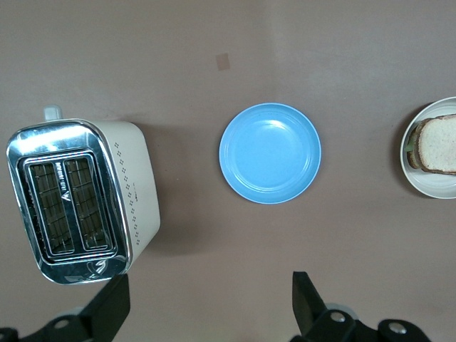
### Estimate the camera's range to the plate located at (269, 152).
roughly 55.5 cm

### How far do I need to slide sideways to line up with the plate located at (269, 152)?
right: 8.9 cm

### Looking at the wrist camera feed, what's the up/down separation between the plate located at (269, 152) and the gripper's pointing line?
up: 7.0 cm

